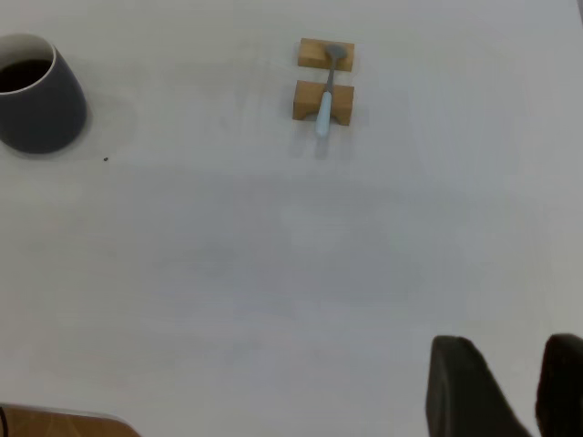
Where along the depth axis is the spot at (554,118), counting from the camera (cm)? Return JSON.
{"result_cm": 59.7}
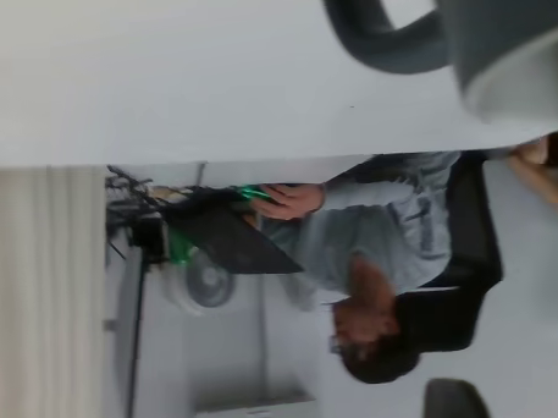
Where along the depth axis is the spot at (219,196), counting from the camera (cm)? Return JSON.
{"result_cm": 164.1}
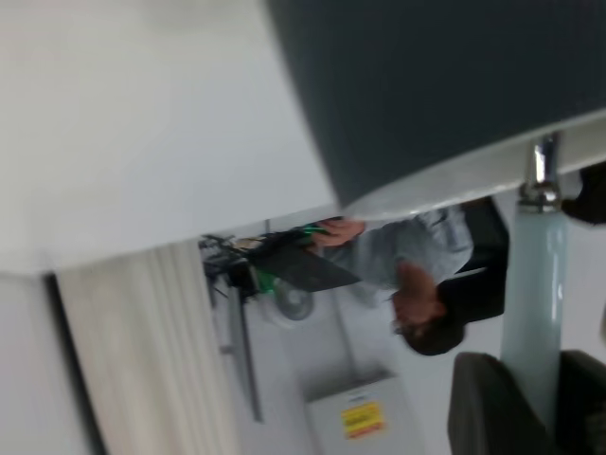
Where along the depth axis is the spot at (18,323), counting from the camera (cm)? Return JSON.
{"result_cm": 62.4}
